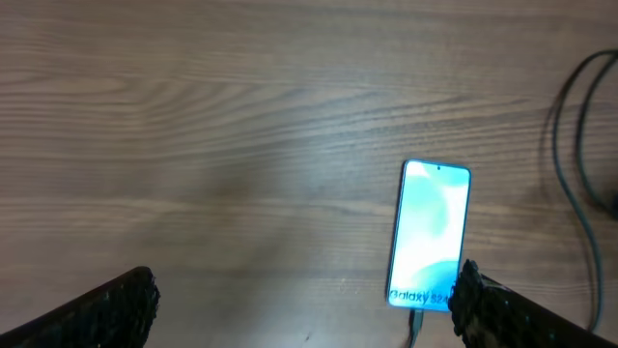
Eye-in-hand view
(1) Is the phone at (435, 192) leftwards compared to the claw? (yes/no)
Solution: no
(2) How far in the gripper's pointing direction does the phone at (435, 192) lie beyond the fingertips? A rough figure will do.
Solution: The approach depth from the fingertips to the phone at (435, 192) is about 0.22m.
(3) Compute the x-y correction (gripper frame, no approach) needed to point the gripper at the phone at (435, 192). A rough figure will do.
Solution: The alignment correction needed for the phone at (435, 192) in gripper coordinates is 0.14m to the right and 0.09m down.
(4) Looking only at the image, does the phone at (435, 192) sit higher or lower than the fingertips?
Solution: In the image, the phone at (435, 192) appears higher than the fingertips.
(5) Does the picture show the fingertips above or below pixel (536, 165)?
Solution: The fingertips appear below pixel (536, 165) in the picture.
